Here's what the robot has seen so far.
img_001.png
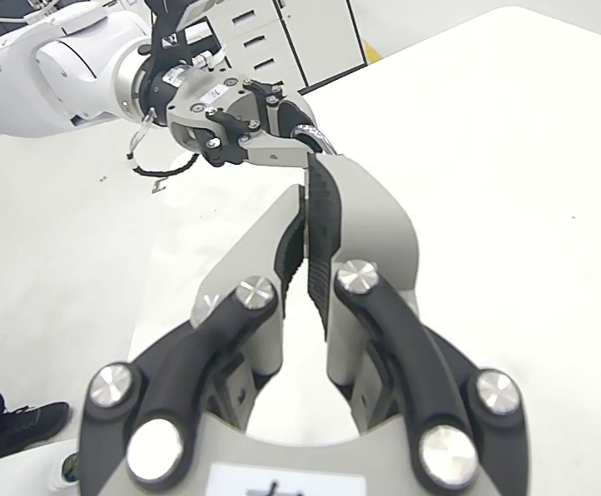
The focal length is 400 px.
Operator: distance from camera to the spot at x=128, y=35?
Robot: Maybe 323 millimetres.
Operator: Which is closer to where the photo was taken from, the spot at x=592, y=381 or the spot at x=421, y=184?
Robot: The spot at x=592, y=381 is closer to the camera.
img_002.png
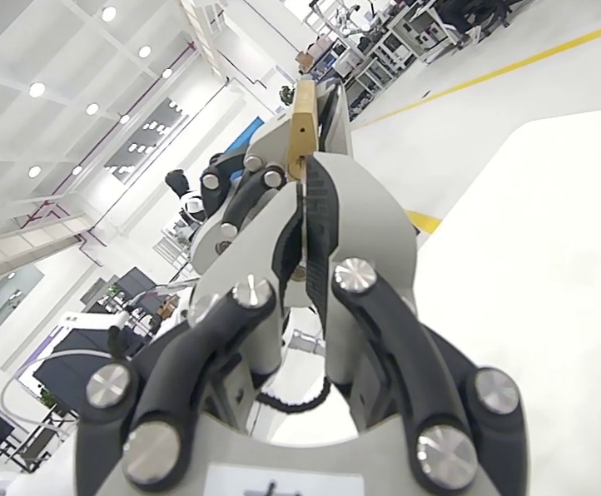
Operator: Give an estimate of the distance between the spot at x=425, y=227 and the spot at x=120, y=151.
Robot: I get 5868 millimetres.
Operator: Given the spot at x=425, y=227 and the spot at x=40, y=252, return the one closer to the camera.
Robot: The spot at x=425, y=227 is nearer the lens.
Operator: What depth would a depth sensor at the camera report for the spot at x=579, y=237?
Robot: Depth: 371 millimetres.
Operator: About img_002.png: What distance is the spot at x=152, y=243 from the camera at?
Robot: 6790 millimetres.
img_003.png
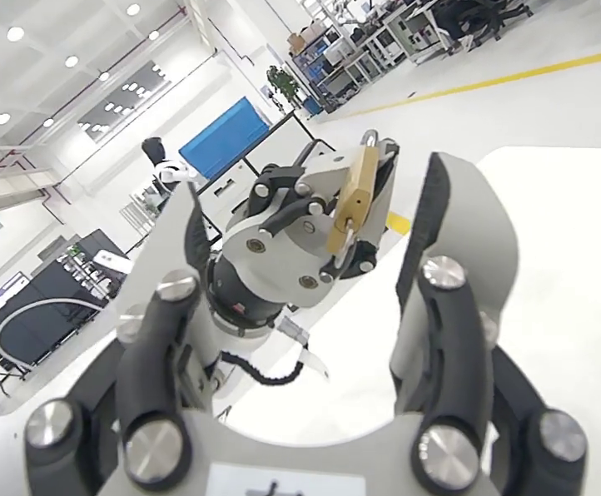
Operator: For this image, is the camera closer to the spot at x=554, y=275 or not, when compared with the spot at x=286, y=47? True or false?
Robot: True
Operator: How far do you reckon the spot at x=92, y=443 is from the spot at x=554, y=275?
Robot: Approximately 412 millimetres.
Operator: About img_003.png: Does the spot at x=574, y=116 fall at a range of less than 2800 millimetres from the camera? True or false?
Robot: True
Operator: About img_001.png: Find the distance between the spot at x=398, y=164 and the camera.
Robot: Approximately 416 millimetres.
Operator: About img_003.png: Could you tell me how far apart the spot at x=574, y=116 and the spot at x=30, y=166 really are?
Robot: I get 7690 millimetres.
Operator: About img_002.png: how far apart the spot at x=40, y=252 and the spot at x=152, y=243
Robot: Estimated: 1881 millimetres.
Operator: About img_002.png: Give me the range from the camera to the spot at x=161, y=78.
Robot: Estimated at 6520 millimetres.
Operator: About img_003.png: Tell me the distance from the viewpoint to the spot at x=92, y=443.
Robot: It's about 87 millimetres away.
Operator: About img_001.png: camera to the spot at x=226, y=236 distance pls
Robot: Roughly 451 millimetres.
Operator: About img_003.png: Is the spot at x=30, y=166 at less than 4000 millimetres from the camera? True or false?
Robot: False
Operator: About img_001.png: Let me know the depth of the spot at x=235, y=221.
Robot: It's 463 millimetres away.
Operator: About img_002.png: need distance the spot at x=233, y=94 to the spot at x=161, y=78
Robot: My estimate is 1302 millimetres.
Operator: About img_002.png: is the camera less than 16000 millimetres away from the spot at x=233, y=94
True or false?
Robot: True
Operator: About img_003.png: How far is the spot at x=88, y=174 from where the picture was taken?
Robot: It's 6647 millimetres away.
